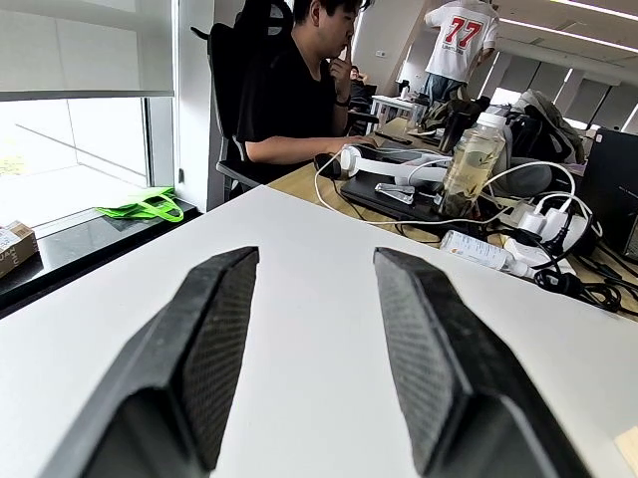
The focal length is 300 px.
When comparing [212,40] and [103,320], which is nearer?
[103,320]

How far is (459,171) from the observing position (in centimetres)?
53.5

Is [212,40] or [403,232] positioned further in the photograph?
[212,40]

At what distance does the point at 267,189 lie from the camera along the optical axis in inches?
21.57

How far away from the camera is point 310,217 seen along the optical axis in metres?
0.49

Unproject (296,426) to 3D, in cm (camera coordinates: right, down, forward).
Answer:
(-1.4, 12.4, 20.8)

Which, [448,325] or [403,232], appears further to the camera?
[403,232]

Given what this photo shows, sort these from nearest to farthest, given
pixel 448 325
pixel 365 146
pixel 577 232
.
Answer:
pixel 448 325
pixel 577 232
pixel 365 146

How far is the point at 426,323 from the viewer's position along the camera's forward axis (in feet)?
0.20

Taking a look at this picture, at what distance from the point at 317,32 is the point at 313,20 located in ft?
0.11

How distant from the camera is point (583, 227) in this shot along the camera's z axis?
1.665 feet

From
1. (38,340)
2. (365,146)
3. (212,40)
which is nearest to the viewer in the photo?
(38,340)

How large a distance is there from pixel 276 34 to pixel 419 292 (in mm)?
1156

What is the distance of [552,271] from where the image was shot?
18.21 inches

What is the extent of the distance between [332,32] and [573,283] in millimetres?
943

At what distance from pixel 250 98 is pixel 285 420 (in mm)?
931

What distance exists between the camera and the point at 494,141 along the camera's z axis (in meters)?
0.50

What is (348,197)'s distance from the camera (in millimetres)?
602

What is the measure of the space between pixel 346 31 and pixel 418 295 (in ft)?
3.74

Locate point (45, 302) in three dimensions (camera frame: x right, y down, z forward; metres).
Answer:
(-0.223, 0.046, 0.247)

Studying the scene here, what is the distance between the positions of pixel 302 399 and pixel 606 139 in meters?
1.03

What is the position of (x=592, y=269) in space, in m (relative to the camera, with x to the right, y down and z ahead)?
(0.520, 0.042, 0.570)

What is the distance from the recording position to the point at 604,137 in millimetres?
795
